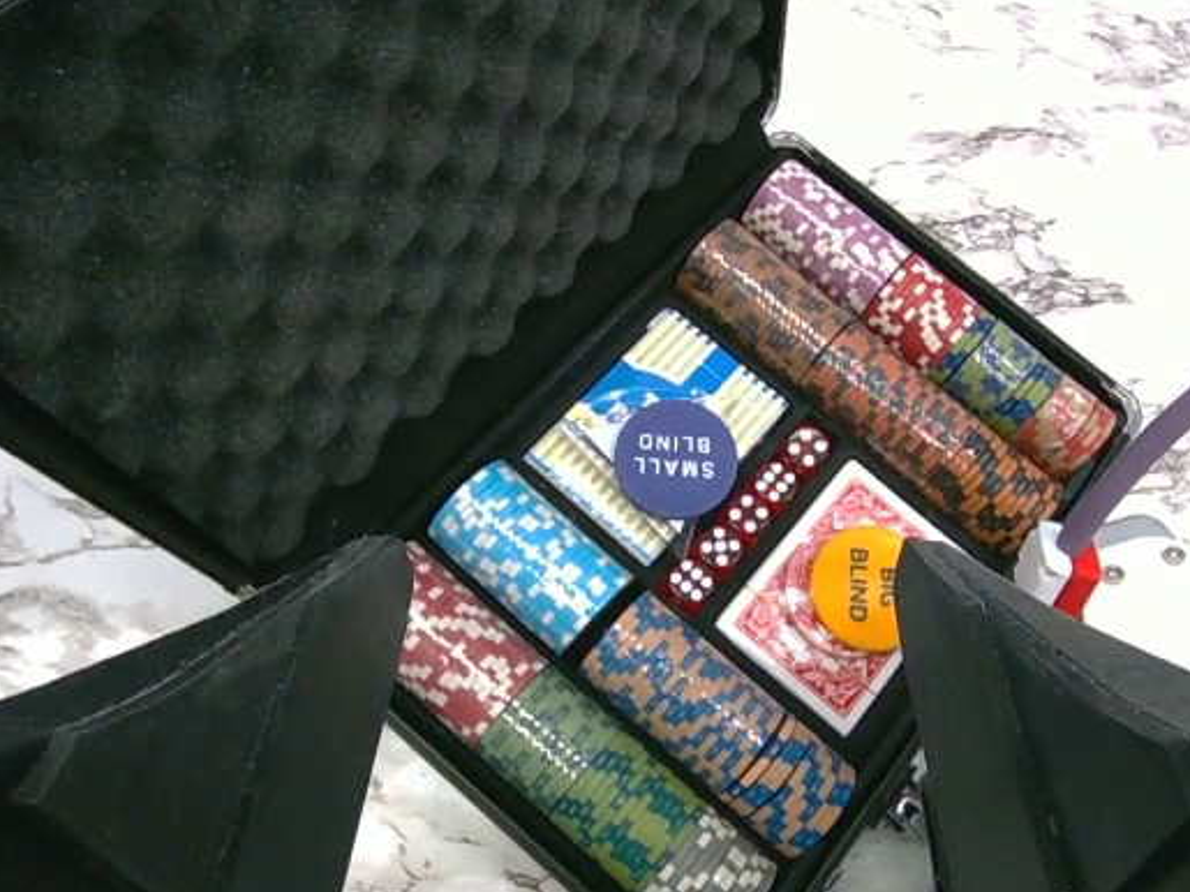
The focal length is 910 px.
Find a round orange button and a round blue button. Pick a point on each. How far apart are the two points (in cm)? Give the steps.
Round orange button: at (856, 562), depth ≈ 34.9 cm
Round blue button: at (675, 461), depth ≈ 34.8 cm
Gap in the image plane ≈ 8.0 cm
Depth gap = 34.9 − 34.8 = 0.1 cm
Distance = √(gap in the image plane² + depth gap²) = √(8.0² + 0.1²) = 8.0 cm
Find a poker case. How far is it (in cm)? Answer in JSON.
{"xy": [331, 176], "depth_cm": 24.2}
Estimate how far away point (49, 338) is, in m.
0.20
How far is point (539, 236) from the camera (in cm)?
33.3
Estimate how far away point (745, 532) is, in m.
0.36
